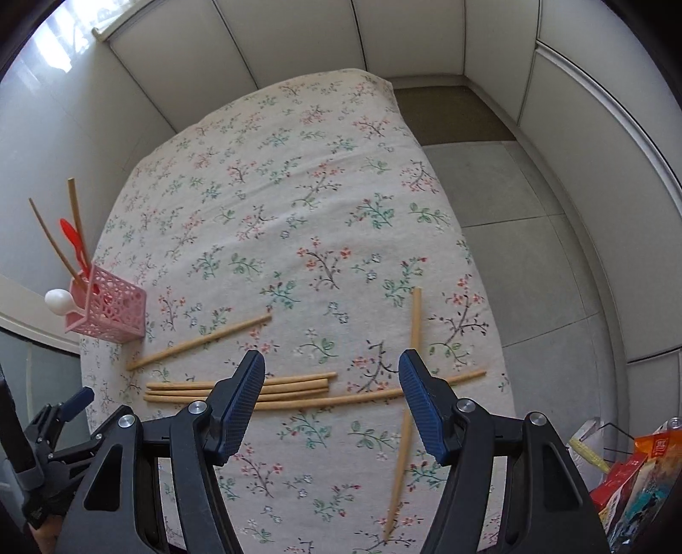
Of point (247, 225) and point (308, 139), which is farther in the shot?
point (308, 139)

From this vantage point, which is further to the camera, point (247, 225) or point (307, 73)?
point (307, 73)

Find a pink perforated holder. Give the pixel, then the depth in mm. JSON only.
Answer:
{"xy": [108, 313], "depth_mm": 227}

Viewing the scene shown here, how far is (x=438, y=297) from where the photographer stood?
8.72 inches

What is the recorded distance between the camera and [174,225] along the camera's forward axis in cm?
34.3

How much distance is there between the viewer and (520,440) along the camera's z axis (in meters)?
0.057

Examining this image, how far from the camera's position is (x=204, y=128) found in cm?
42.4

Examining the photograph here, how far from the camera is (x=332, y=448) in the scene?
0.653ft

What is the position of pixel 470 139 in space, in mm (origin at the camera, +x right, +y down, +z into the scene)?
(451, -486, 669)

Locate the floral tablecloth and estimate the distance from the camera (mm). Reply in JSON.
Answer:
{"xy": [298, 191], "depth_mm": 303}

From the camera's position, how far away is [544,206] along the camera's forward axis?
1.779ft

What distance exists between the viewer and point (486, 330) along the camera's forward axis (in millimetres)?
203

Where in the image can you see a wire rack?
(616, 427)

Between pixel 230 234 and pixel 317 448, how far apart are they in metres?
0.260

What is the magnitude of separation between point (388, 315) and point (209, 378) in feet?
0.637

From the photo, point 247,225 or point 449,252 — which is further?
point 247,225

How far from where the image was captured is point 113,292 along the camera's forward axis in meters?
0.241

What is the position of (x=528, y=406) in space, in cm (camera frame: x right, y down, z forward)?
(42.4, 25.7, 40.7)

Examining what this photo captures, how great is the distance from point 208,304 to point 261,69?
2.920 ft

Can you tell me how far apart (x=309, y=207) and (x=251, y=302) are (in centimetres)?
12.3
